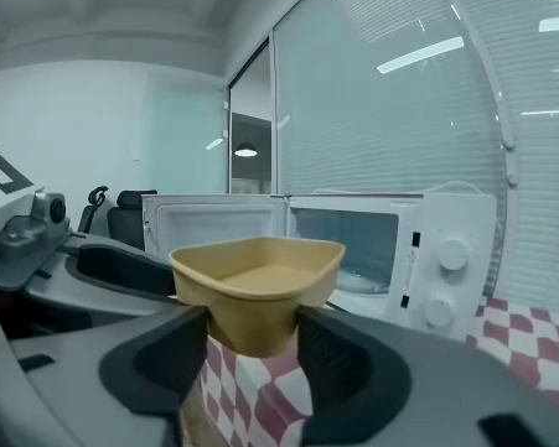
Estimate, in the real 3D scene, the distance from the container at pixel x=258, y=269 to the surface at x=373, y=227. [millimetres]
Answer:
About 526 mm
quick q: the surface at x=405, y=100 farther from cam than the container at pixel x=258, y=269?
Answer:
Yes
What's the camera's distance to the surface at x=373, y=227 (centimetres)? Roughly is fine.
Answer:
About 59 cm
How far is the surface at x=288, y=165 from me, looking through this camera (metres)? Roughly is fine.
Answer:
About 1.08 m
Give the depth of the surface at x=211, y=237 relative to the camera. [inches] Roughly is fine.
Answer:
About 16 in
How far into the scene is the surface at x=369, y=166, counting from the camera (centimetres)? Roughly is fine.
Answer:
About 69 cm
